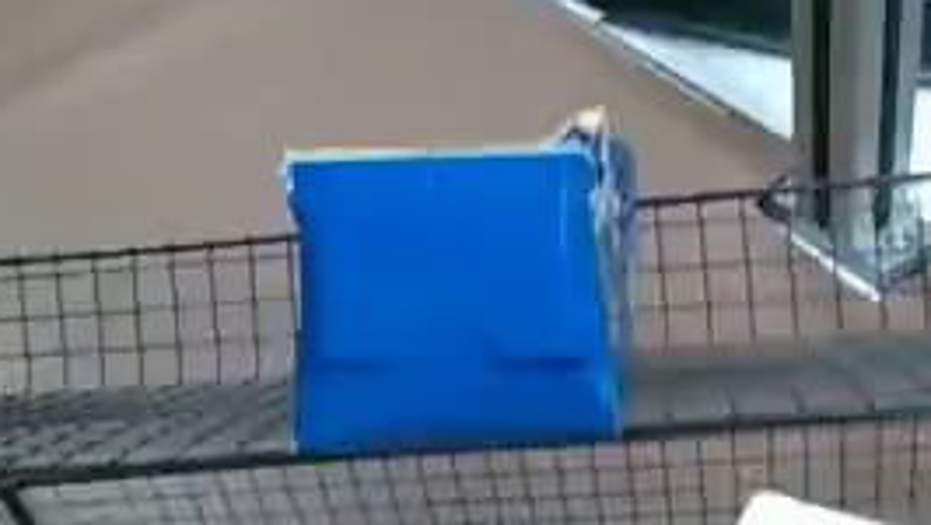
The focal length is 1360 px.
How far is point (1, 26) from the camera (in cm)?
91.2
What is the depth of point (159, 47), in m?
0.86
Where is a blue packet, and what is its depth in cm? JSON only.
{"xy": [463, 271], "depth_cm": 23.7}
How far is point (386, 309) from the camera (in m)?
0.24
